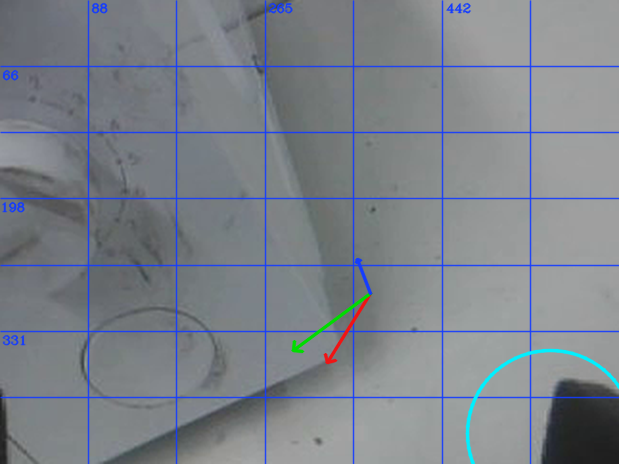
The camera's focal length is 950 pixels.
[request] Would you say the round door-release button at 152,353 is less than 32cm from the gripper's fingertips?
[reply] Yes
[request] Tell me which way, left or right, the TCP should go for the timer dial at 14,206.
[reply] Left
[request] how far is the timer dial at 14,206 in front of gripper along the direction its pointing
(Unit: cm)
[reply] 8.7cm
